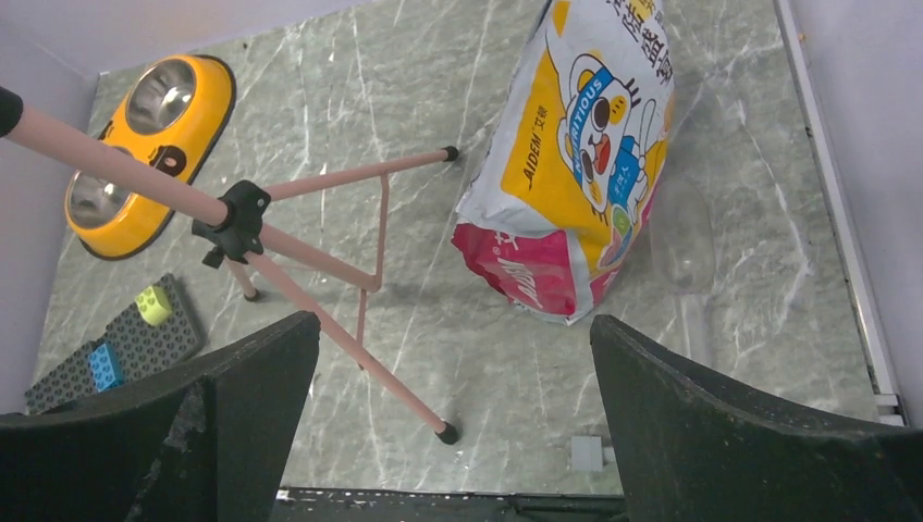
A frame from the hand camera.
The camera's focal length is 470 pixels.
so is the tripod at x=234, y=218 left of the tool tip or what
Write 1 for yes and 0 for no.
1
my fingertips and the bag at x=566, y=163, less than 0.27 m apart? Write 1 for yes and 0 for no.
1
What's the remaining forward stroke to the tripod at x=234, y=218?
That'd be 0.161 m.
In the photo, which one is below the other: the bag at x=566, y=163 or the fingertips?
In the photo, the fingertips are below the bag at x=566, y=163.
